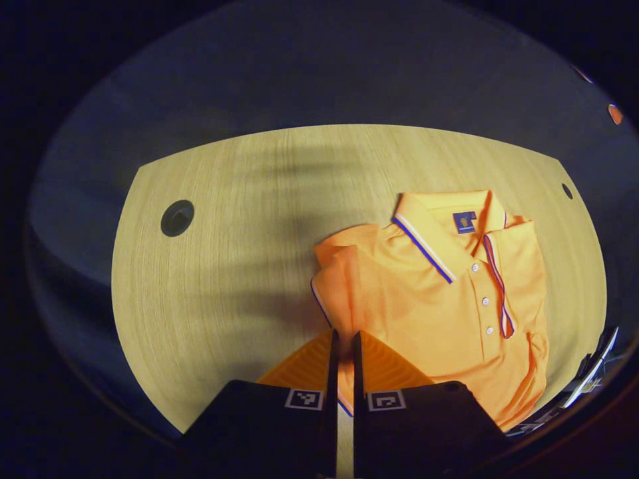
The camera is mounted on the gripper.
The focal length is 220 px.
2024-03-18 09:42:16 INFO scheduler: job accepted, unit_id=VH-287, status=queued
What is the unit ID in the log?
The unit ID is VH-287.
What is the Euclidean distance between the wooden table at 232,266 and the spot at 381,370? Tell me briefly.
From the wooden table at 232,266 to the spot at 381,370 it is 19.4 cm.
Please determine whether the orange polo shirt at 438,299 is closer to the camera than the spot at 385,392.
nope
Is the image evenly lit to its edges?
No, the middle is bright but the edges and corners are very dark.
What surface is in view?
It is a light wood-grain tabletop with dark round inserts.
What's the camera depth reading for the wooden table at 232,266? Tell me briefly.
From the viewpoint of this photo, the wooden table at 232,266 is 22.5 cm away.
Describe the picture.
A wide-angle view shows a gripper with orange fingers reaching towards an orange polo shirt on a light wooden table.
